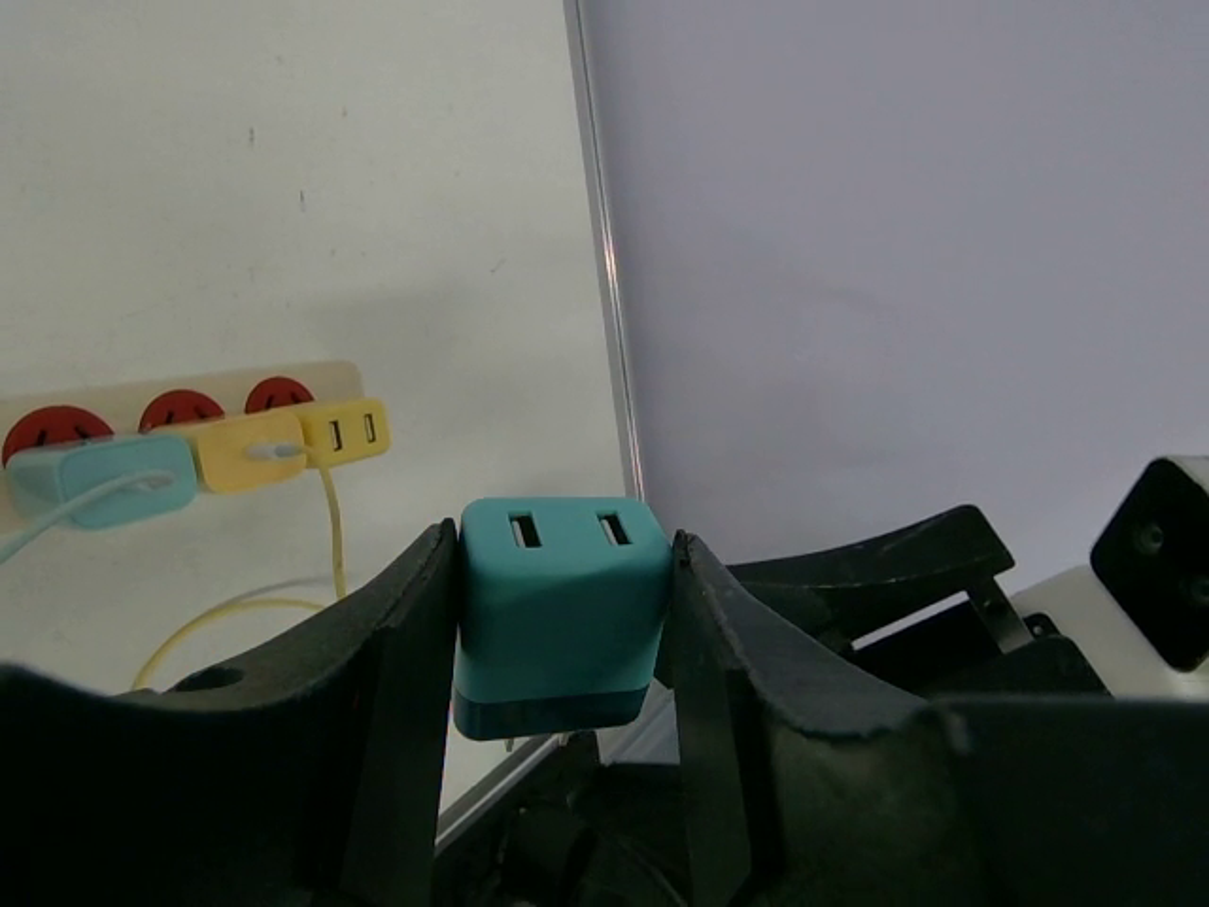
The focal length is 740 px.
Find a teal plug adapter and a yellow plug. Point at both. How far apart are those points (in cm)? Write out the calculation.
Teal plug adapter: at (48, 477), depth ≈ 22.9 cm
Yellow plug: at (350, 429), depth ≈ 31.6 cm
Difference across the image ≈ 6.8 cm
Depth difference = 31.6 − 22.9 = 8.7 cm
Straight-line distance = √(difference across the image² + depth difference²) = √(6.8² + 8.7²) = 11.0 cm
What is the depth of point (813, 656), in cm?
8.5
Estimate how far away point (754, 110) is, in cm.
58.7
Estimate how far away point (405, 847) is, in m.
0.100
